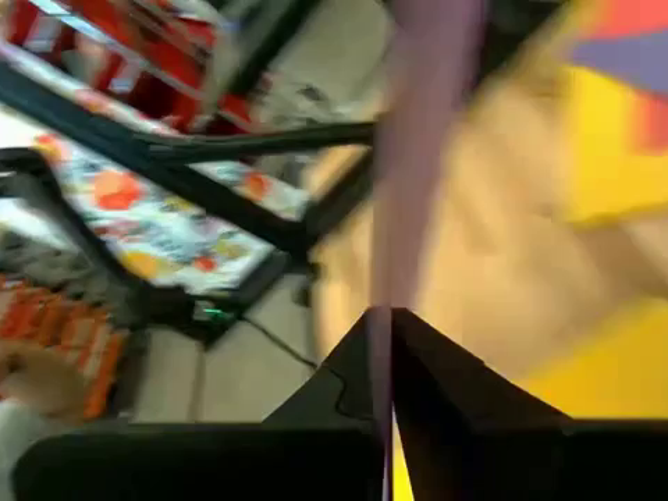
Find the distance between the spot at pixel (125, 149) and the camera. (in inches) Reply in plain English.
Measured from the camera, the spot at pixel (125, 149) is 20.9 inches away.

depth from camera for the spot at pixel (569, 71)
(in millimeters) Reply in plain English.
The distance between the lens and the spot at pixel (569, 71) is 410 millimeters.

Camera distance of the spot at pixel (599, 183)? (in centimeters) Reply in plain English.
The spot at pixel (599, 183) is at a depth of 33.7 centimeters.

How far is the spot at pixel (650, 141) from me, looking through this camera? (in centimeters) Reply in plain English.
The spot at pixel (650, 141) sits 31.7 centimeters from the camera.

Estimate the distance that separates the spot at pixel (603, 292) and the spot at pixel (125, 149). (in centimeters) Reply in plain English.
The Euclidean distance from the spot at pixel (603, 292) to the spot at pixel (125, 149) measures 50.4 centimeters.

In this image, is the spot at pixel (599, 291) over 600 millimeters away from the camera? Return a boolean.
False

